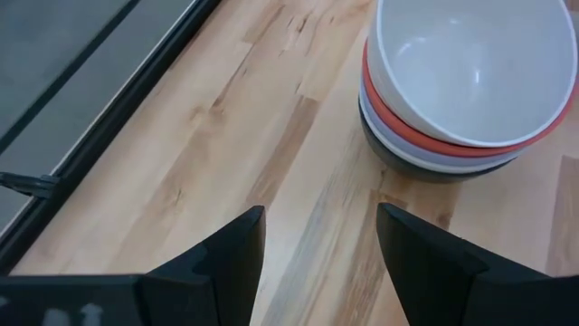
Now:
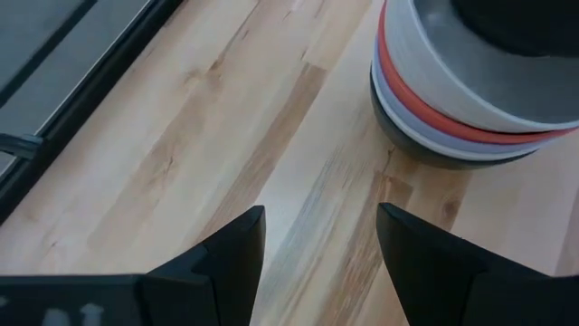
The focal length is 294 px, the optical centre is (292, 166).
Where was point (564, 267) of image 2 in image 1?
[552, 268]
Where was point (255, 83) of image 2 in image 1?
[255, 116]
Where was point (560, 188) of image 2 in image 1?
[541, 195]
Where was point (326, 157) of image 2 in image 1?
[324, 179]
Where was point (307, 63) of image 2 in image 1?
[301, 96]
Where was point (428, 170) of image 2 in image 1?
[419, 186]
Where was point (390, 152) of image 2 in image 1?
[383, 172]
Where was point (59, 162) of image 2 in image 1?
[73, 199]
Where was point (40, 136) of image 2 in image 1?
[56, 175]
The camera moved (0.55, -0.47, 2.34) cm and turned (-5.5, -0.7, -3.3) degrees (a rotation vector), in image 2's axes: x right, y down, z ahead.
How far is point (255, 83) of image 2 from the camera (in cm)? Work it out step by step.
Same point in image 1: (255, 116)
Lens distortion: small
Corrected for the turn = (255, 116) rotated by (5.5, 0.7, 3.3) degrees = (262, 84)
Parallax in x = 262 - 255 = 7 px, too small to triangulate
Estimated depth: about 33.5 cm
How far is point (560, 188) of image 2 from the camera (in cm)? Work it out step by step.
Same point in image 1: (541, 195)
Lens distortion: small
Corrected for the turn = (541, 195) rotated by (5.5, 0.7, 3.3) degrees = (544, 181)
Parallax in x = 544 - 560 = -16 px
Pixels from centre = 544 - 292 = 252 px
Depth = (focal length * move right - pixels from centre * move ahead) / parallax = (294 * 0.55 - 252 * 2.34) / (-16) = (161.7 - 589.68) / (-16) = -427.98 / (-16) = 26.7 cm
